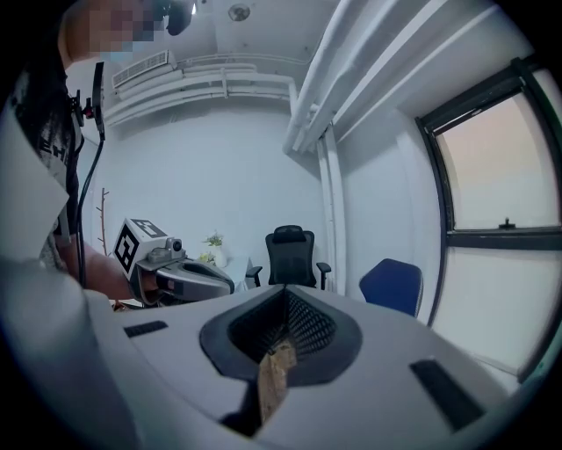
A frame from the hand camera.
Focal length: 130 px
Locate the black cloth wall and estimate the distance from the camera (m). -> No black cloth wall in view
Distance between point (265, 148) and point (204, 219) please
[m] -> 1.15
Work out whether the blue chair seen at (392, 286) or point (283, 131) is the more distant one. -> point (283, 131)
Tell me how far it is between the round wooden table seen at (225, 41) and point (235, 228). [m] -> No round wooden table in this image
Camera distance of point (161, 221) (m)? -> 1.29
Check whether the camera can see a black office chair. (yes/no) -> Yes
